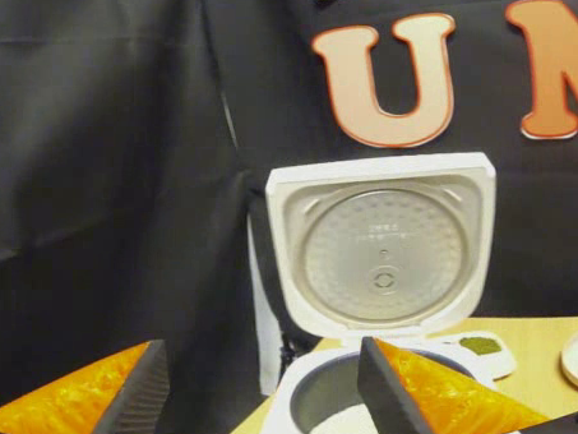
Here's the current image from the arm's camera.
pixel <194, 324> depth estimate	101 cm
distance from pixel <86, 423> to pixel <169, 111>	93 cm
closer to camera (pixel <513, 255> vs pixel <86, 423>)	pixel <86, 423>
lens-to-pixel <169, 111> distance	91 cm
